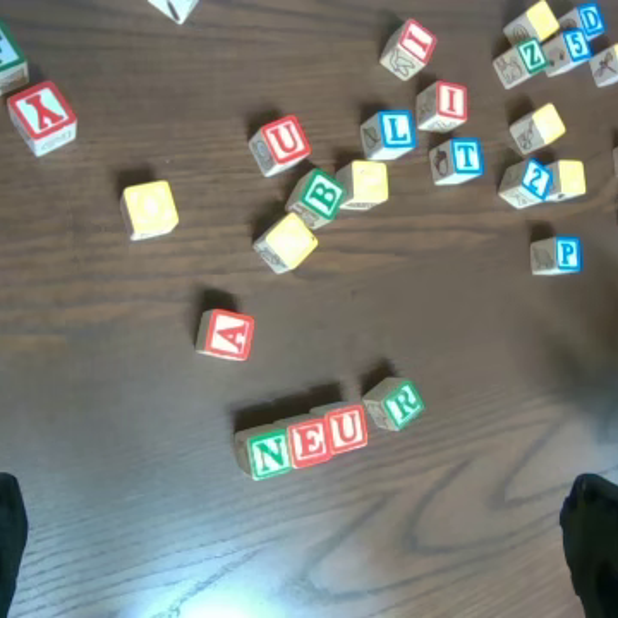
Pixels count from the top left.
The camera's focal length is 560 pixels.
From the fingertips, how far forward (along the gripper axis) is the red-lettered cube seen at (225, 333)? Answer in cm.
25.8 cm

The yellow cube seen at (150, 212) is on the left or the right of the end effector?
Left

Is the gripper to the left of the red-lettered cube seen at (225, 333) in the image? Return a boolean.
False

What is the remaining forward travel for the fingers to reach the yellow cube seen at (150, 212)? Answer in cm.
28.0 cm

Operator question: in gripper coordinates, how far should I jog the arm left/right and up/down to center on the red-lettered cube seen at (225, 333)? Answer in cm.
Left 4.2 cm, then down 10.7 cm

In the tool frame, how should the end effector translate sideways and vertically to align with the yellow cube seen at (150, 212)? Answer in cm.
Left 9.0 cm, then down 3.0 cm

